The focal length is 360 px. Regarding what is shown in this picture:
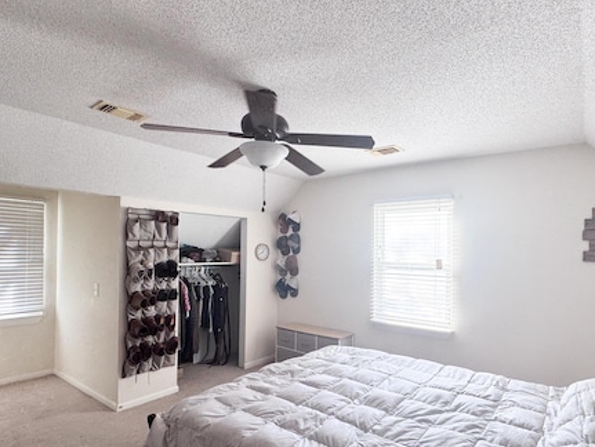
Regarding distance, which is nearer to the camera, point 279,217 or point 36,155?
point 36,155

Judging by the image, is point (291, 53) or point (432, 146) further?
point (432, 146)

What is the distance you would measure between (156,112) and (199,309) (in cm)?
264

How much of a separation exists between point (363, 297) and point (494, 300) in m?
1.41

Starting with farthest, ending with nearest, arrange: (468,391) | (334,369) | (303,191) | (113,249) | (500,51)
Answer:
(303,191) → (113,249) → (334,369) → (468,391) → (500,51)

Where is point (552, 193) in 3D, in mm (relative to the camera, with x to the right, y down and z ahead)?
(2178, -246, 2868)

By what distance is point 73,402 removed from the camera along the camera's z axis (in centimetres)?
364

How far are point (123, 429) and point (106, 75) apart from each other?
2.73 metres

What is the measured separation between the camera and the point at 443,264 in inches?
136

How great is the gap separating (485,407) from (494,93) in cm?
173

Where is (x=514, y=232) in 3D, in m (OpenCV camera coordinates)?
(1.95, 0.09, 3.04)

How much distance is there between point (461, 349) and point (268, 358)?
2539mm

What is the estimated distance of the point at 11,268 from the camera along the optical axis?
4.27 meters

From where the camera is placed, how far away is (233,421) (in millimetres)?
1680

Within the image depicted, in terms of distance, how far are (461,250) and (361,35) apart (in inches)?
96.5

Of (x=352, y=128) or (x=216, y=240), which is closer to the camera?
(x=352, y=128)

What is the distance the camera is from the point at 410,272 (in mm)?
3703

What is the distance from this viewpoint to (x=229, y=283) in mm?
5169

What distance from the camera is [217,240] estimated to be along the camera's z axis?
5.09 m

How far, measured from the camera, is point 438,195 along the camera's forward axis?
3.50 metres

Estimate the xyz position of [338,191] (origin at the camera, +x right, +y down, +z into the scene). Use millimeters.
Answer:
(526, -371, 4331)

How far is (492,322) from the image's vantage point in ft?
10.2

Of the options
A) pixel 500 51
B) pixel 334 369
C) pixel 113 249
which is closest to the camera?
pixel 500 51
